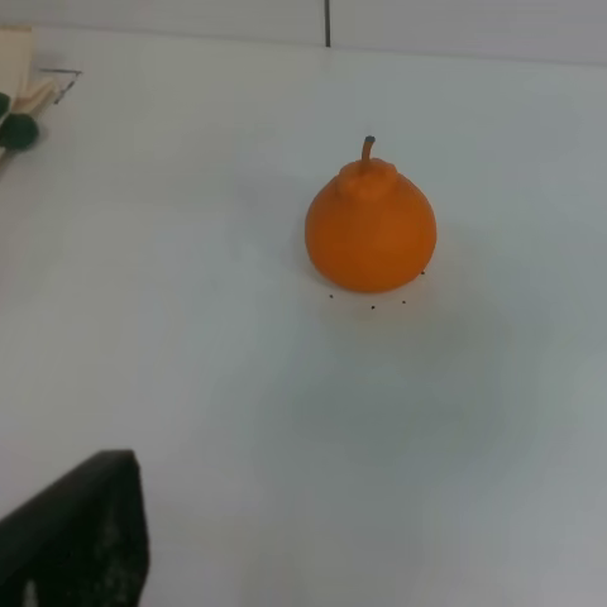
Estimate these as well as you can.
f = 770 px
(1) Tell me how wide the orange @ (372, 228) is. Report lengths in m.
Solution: Looks like 0.08 m.
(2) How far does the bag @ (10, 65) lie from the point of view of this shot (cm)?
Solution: 61 cm.
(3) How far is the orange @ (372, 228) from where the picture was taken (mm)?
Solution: Looks like 463 mm.
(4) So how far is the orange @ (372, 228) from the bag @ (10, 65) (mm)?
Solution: Looks like 356 mm.
